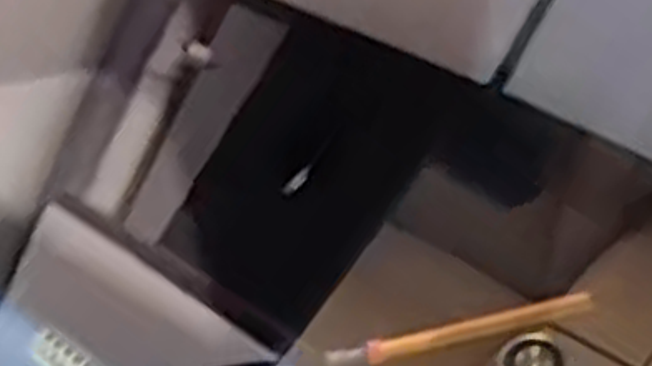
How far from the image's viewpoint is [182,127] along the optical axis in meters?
1.925

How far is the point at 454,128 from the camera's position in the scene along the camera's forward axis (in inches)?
65.15

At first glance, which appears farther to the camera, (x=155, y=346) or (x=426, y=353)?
(x=155, y=346)

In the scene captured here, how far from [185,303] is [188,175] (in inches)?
8.43

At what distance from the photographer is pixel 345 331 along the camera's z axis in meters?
1.607

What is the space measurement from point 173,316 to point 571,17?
0.878 meters

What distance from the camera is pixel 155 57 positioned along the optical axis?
195.1cm

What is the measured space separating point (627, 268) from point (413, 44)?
0.691 meters

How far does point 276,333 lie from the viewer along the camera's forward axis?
1.748 meters

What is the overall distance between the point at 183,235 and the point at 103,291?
0.166m

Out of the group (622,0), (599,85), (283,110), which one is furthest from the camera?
(283,110)

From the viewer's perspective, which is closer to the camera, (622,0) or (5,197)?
(622,0)

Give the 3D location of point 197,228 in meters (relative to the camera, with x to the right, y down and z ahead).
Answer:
(-0.216, 0.077, 1.945)

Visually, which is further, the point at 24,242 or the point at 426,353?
the point at 24,242

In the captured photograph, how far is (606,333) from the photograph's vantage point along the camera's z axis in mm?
1431

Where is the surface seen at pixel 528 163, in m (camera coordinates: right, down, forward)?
(0.285, -0.027, 1.597)

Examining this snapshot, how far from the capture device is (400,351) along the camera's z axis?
1.541 meters

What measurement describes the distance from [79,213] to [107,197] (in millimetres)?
58

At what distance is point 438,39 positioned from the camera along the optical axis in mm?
1907

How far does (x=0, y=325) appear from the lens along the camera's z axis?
6.524ft

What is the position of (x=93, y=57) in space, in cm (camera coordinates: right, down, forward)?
(-39.6, -21.5, 200.5)

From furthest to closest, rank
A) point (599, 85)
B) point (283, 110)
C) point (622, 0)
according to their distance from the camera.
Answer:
point (283, 110) > point (599, 85) > point (622, 0)

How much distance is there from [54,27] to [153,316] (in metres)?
0.515
